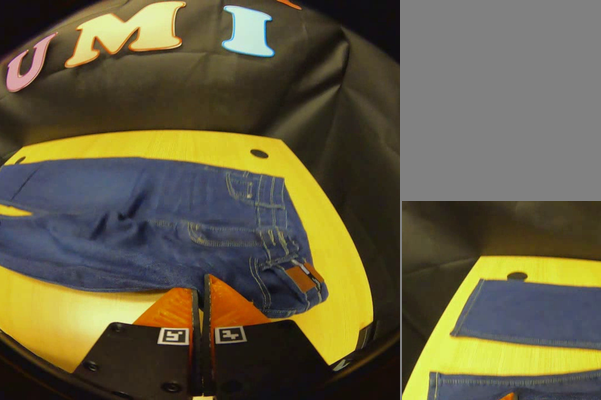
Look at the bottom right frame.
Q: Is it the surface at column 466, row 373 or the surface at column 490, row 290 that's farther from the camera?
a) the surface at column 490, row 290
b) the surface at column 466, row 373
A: a)
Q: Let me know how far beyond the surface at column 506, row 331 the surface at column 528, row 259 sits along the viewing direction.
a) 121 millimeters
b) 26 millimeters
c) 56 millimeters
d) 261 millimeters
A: d)
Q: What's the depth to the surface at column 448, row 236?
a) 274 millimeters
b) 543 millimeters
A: b)
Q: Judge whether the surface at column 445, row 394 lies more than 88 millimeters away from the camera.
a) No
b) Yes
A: b)
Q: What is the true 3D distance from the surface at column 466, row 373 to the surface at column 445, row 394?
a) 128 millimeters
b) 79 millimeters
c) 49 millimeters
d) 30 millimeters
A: c)
